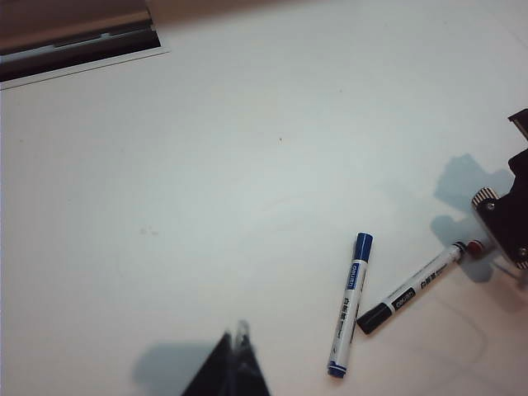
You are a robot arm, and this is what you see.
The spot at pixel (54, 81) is 0 cm above the work surface.
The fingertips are 28 cm off the work surface.
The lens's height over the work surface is 38 cm.
